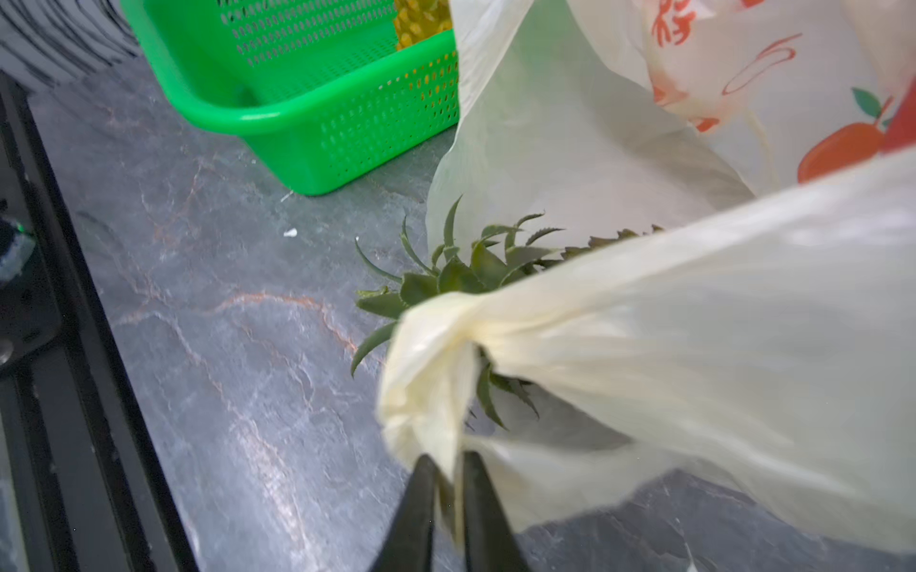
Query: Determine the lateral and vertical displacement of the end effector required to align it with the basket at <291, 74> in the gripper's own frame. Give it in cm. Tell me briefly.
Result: You'd move 18.4 centimeters to the left and 12.6 centimeters up.
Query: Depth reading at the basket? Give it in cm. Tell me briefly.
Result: It's about 36.7 centimeters away.
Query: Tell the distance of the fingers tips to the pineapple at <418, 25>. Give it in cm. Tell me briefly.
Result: 30.0 centimeters in a straight line.
